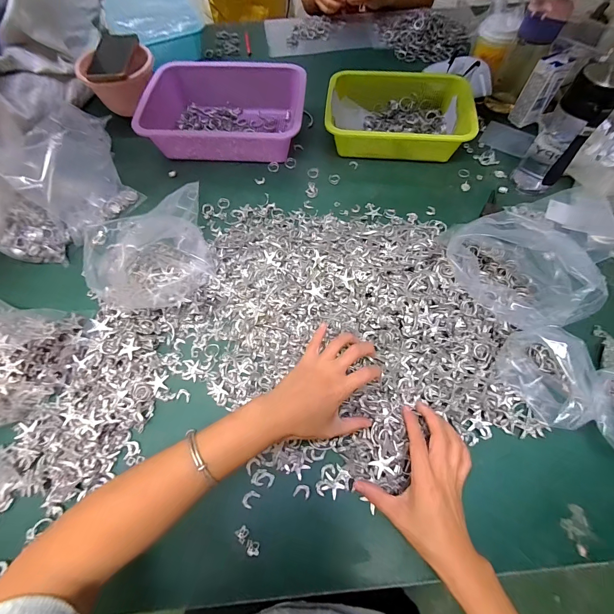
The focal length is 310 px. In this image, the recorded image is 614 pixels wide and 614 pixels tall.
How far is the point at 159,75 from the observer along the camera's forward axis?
0.619m

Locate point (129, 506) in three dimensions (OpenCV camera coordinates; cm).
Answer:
(-15.1, 17.0, 26.7)

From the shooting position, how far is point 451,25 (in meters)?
0.780

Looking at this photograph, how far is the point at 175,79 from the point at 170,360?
57.4 cm

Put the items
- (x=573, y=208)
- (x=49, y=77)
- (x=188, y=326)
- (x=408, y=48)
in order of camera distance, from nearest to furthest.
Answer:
(x=188, y=326), (x=573, y=208), (x=49, y=77), (x=408, y=48)

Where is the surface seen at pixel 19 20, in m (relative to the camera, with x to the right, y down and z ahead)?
(-0.513, -0.512, 0.561)

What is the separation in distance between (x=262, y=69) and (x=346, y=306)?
543 mm

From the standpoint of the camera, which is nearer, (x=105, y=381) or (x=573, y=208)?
(x=105, y=381)

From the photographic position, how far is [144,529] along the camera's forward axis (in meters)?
0.267

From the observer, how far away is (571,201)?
547 millimetres

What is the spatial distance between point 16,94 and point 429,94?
779 millimetres

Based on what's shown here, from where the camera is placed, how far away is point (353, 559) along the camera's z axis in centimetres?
33.5

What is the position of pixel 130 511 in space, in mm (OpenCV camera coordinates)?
(-149, 173, 265)

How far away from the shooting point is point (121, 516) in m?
0.261

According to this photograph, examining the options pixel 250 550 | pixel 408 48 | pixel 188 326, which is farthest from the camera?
pixel 408 48

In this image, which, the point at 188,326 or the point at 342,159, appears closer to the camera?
the point at 188,326

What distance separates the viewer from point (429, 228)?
1.732 ft

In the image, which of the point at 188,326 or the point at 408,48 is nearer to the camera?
the point at 188,326

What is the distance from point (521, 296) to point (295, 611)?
1.647ft

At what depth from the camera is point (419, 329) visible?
1.298ft

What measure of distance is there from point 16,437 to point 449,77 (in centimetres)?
90.4

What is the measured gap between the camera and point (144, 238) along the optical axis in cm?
38.8

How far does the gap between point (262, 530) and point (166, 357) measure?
24.6 centimetres
